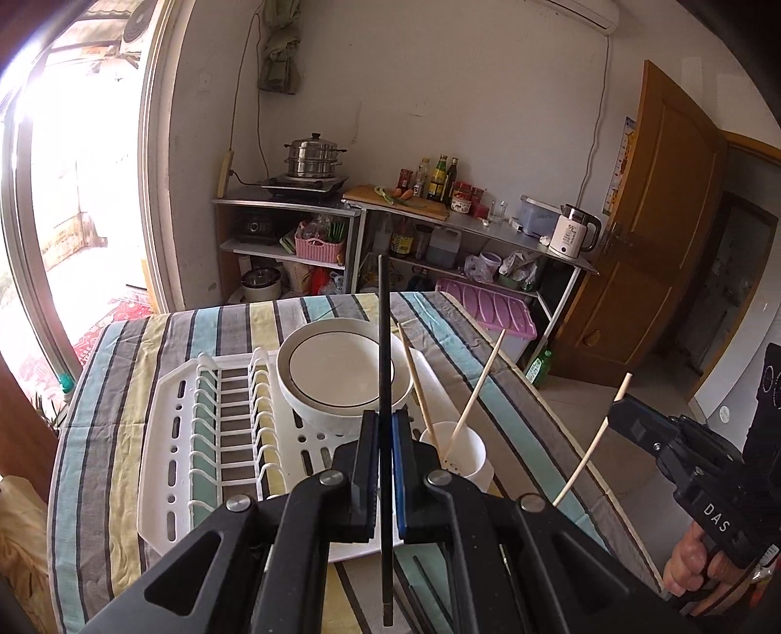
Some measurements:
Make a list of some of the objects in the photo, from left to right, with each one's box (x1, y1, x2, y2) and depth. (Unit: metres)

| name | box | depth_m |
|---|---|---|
| white dish rack | [138, 349, 459, 562] | 0.306 |
| white bowl | [277, 318, 413, 438] | 0.338 |
| pink plastic basket | [295, 237, 346, 263] | 1.281 |
| wooden cutting board | [343, 185, 449, 221] | 1.209 |
| white cup | [420, 421, 494, 492] | 0.288 |
| green bottle | [427, 155, 447, 202] | 1.375 |
| pink plastic basket | [436, 278, 537, 340] | 1.442 |
| green bottle | [526, 349, 552, 387] | 1.429 |
| white electric kettle | [549, 205, 601, 259] | 1.067 |

